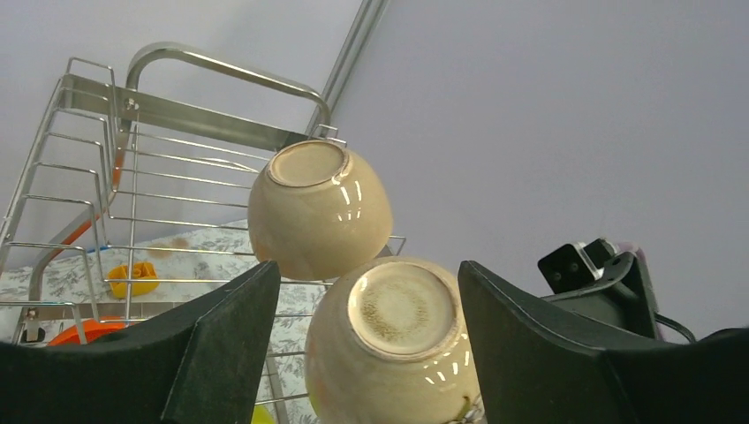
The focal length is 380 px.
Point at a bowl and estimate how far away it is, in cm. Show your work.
Pixel: (318, 209)
Edge pixels: (249, 223), (386, 196)
Span in pixels = sqrt((386 - 249)^2 + (223 - 196)^2) = 140 px
Physical span ≈ 10.1 cm
Depth = focal length * physical span / span in pixels = 380 * 10.1 / 140 = 27.4 cm
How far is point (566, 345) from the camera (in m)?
0.068
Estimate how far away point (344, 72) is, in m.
0.739
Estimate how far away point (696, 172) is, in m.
0.474
